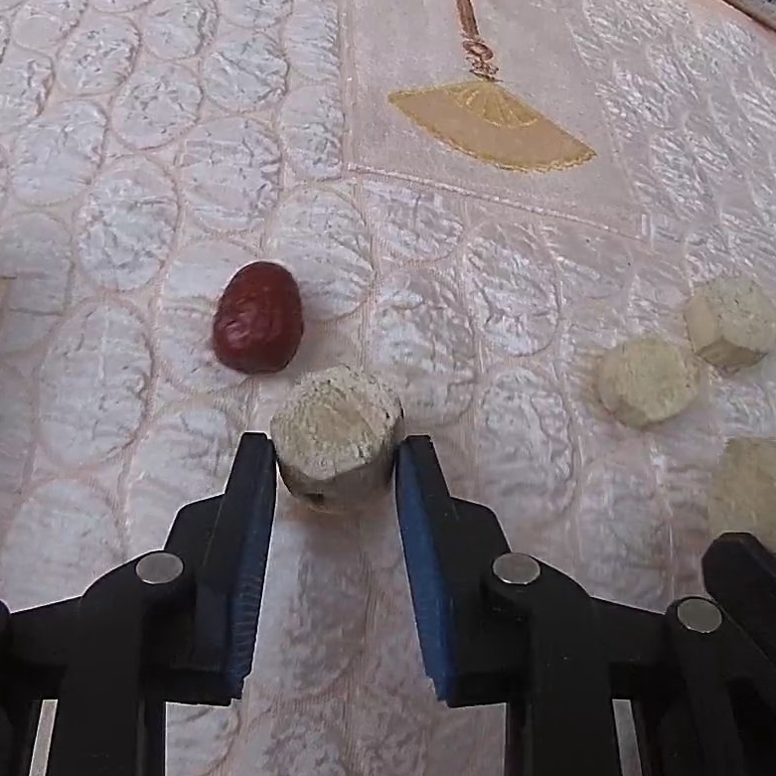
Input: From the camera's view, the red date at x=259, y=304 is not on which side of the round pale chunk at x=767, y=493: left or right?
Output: Right
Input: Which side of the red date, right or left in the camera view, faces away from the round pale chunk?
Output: Left
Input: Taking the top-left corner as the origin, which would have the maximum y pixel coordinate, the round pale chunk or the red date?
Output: The round pale chunk
